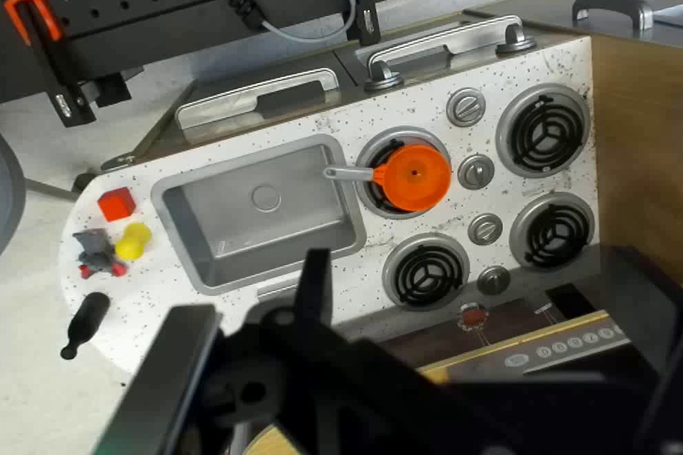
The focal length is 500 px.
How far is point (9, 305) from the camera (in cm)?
125.9
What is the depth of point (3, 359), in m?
1.32
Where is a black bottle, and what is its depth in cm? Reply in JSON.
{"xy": [87, 318], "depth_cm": 63.1}
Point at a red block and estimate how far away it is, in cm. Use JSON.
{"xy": [115, 202], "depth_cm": 60.5}
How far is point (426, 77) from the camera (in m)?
0.64
